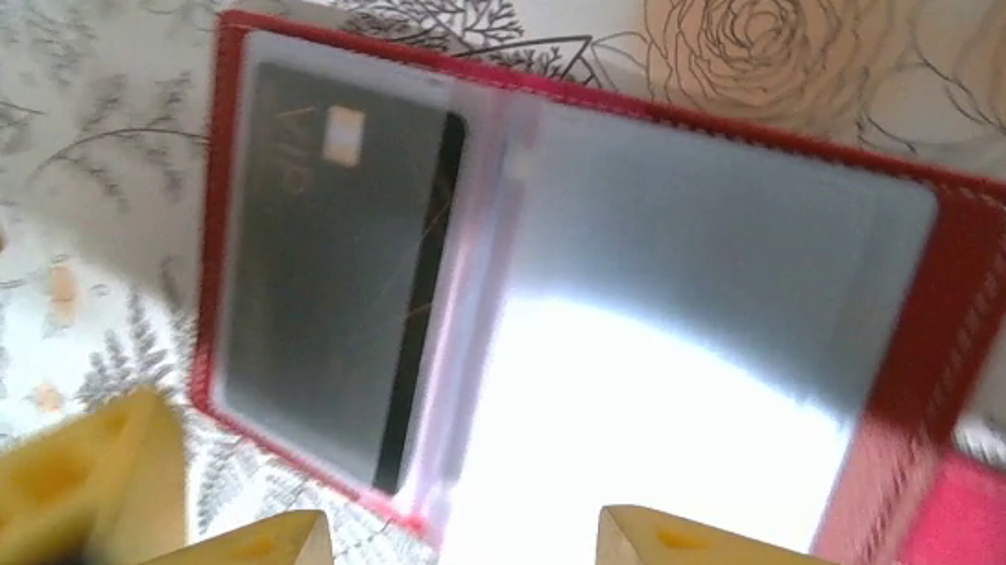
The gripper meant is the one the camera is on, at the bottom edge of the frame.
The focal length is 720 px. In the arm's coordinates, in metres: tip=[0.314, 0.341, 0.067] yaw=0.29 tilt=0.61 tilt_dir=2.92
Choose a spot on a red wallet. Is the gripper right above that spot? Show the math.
Red wallet: at (506, 298)
Spot straight below the gripper: (599, 420)
Error right in the picture: about -0.017 m
Error up in the picture: about 0.022 m
Picture right, in the arm's axes = (cos(yaw), sin(yaw)) = (cos(0.29), sin(0.29)) = (0.958, 0.286)
Picture up, in the arm's axes = (-sin(yaw), cos(yaw)) = (-0.286, 0.958)
Move = error right * picture right + error up * picture up = -0.017 * (0.958, 0.286) + 0.022 * (-0.286, 0.958) = (-0.023, 0.016) m
Target = tip + move = (0.314, 0.341) + (-0.023, 0.016) = (0.291, 0.357) m
Distance to move = sqrt((-0.023)^2 + 0.016^2) = 0.028 m
Lined up (within 0.02 m)? 0.028 >= 0.02, so no
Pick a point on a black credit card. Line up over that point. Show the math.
Black credit card: at (342, 202)
Spot straight below the gripper: (599, 420)
Error right in the picture: about -0.054 m
Error up in the picture: about 0.040 m
Picture right, in the arm's axes = (cos(yaw), sin(yaw)) = (cos(0.29), sin(0.29)) = (0.958, 0.286)
Picture up, in the arm's axes = (-sin(yaw), cos(yaw)) = (-0.286, 0.958)
Move = error right * picture right + error up * picture up = -0.054 * (0.958, 0.286) + 0.040 * (-0.286, 0.958) = (-0.063, 0.023) m
Target = tip + move = (0.314, 0.341) + (-0.063, 0.023) = (0.251, 0.364) m
Distance to move = sqrt((-0.063)^2 + 0.023^2) = 0.067 m
Already lined up (within 0.02 m)? 0.067 >= 0.02, so no
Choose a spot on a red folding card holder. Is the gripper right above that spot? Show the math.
Red folding card holder: at (981, 229)
Spot straight below the gripper: (599, 420)
Error right in the picture: about 0.056 m
Error up in the picture: about 0.038 m
Picture right, in the arm's axes = (cos(yaw), sin(yaw)) = (cos(0.29), sin(0.29)) = (0.958, 0.286)
Picture up, in the arm's axes = (-sin(yaw), cos(yaw)) = (-0.286, 0.958)
Move = error right * picture right + error up * picture up = 0.056 * (0.958, 0.286) + 0.038 * (-0.286, 0.958) = (0.043, 0.052) m
Target = tip + move = (0.314, 0.341) + (0.043, 0.052) = (0.357, 0.393) m
Distance to move = sqrt(0.043^2 + 0.052^2) = 0.067 m
Lined up (within 0.02 m)? 0.067 >= 0.02, so no
